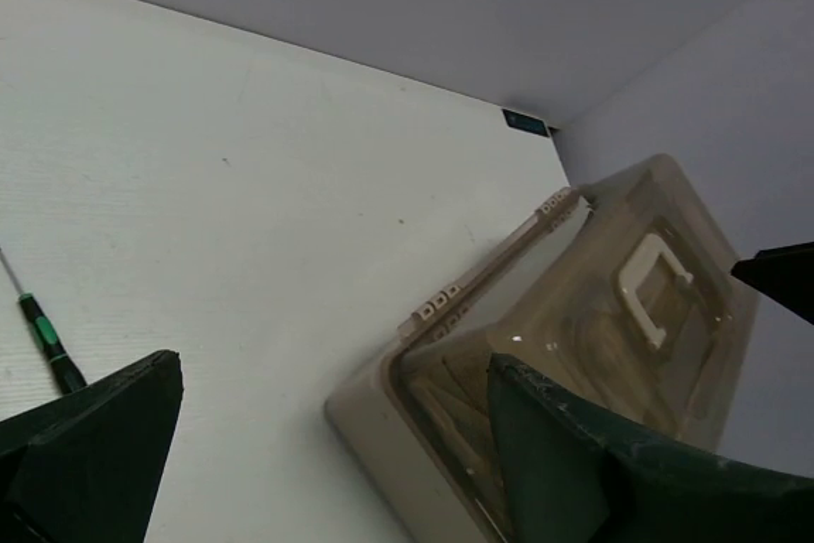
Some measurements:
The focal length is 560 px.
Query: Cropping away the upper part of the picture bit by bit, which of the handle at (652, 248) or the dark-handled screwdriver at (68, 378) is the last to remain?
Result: The dark-handled screwdriver.
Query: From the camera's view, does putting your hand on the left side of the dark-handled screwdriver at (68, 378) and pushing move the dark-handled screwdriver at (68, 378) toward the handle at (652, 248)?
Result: Yes.
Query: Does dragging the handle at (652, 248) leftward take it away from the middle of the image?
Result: No.
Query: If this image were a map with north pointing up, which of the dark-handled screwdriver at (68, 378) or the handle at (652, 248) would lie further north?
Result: The handle.
